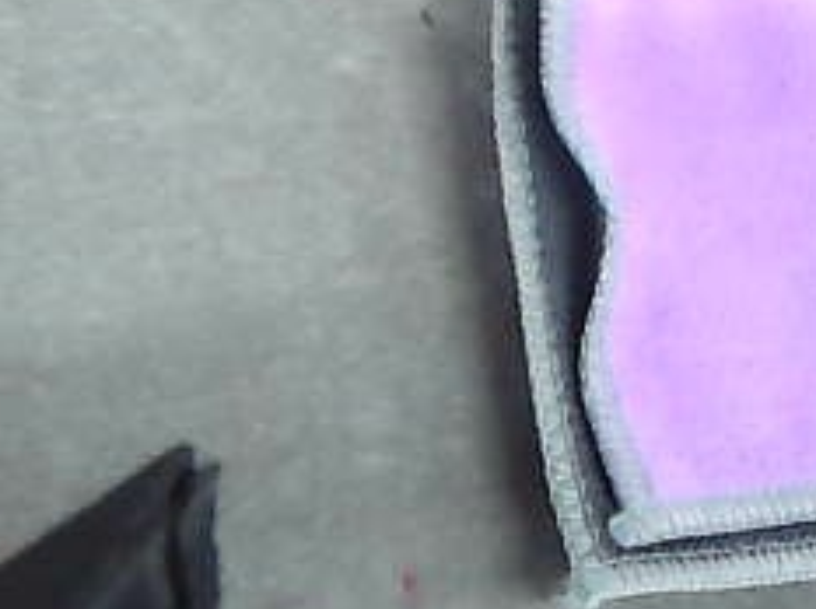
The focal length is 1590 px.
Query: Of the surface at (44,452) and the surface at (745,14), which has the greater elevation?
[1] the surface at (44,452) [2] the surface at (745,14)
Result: [2] the surface at (745,14)
